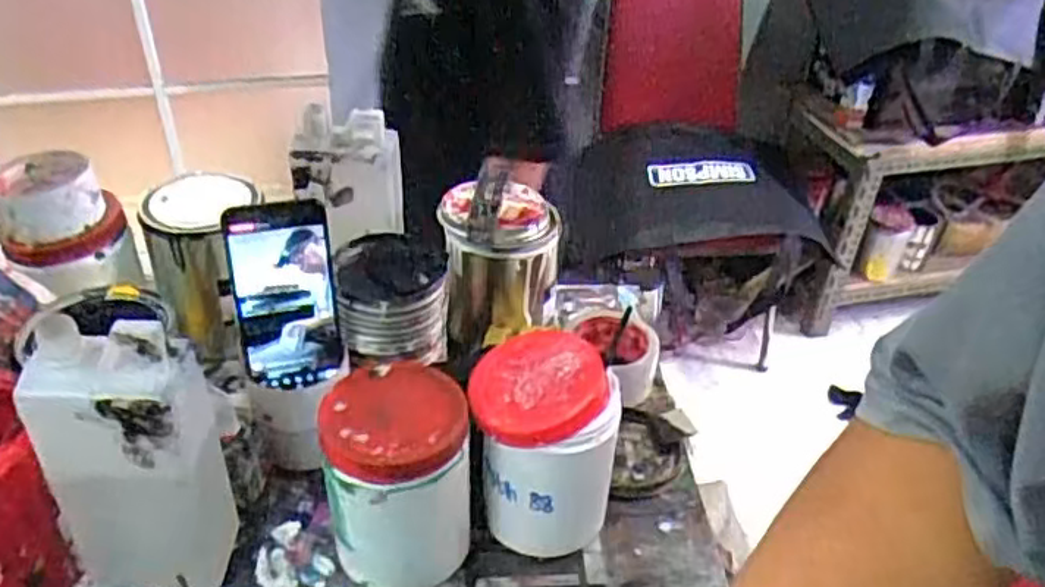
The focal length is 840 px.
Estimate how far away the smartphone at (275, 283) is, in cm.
66.2
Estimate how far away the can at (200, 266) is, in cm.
81.3
